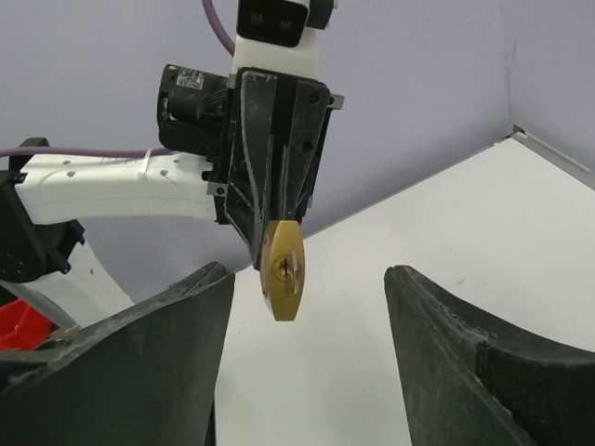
Q: please estimate depth for pixel column 231, row 22
A rough figure will do.
A: approx. 0.63m
Q: Give the depth of pixel column 325, row 312 relative to the camera. A rough figure will do.
A: approx. 0.68m
Q: Given pixel column 68, row 308 and pixel column 381, row 85, return the one closer to the camera.
A: pixel column 68, row 308
Q: From this vantage point, how far off is pixel column 449, row 351? A rough figure will do.
A: approx. 0.08m
Q: From the camera, how far is pixel column 497, row 122? A rough figure will do.
A: approx. 0.83m
Q: What's the depth to pixel column 362, row 106? A rough figure will do.
A: approx. 0.75m
Q: I want to know how far pixel column 325, row 312 is from pixel column 449, row 351. A rough figure will do.
A: approx. 0.61m
